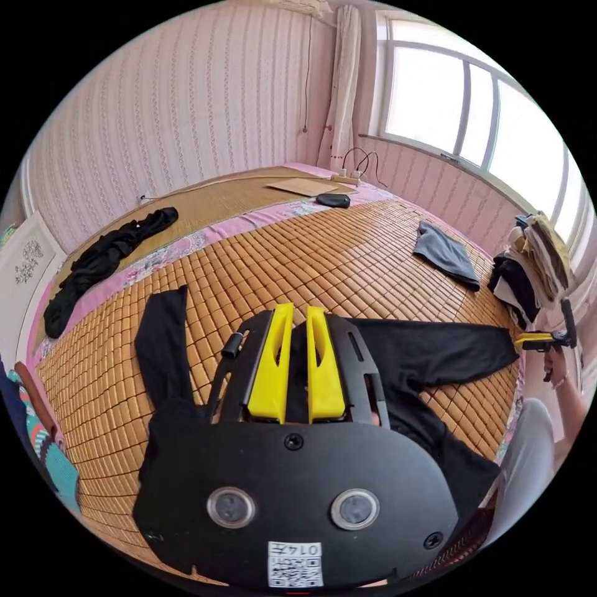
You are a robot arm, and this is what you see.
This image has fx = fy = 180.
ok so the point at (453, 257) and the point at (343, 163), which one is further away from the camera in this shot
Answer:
point at (343, 163)
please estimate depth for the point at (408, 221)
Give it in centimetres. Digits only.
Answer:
67.3
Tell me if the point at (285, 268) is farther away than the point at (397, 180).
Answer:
No.
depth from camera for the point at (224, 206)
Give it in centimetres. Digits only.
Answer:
68.3
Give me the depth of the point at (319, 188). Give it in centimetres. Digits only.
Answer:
85.0
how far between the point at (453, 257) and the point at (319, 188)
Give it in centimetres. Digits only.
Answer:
75.1
